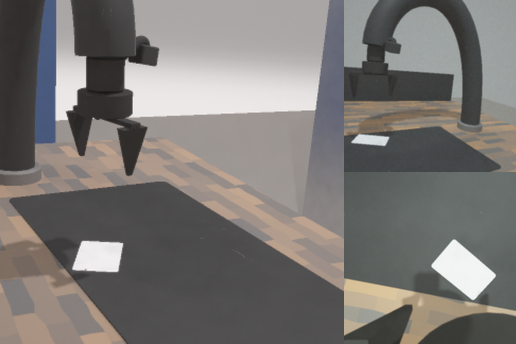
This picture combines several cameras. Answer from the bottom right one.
[INFO] depth to the card seen at (463, 269) (centimeters): 23.2
[INFO] pixel (503, 312) depth from viewpoint (centimeters): 23.6
[INFO] pixel (396, 253) depth (centimeters): 24.7
[INFO] pixel (406, 259) distance from viewpoint (centimeters): 24.7
[INFO] line length pixel (376, 212) to the card seen at (463, 269) (centimeters): 15.1
[INFO] estimated depth of pixel (426, 287) (centimeters): 24.9
[INFO] pixel (376, 212) z-depth (centimeters): 24.2
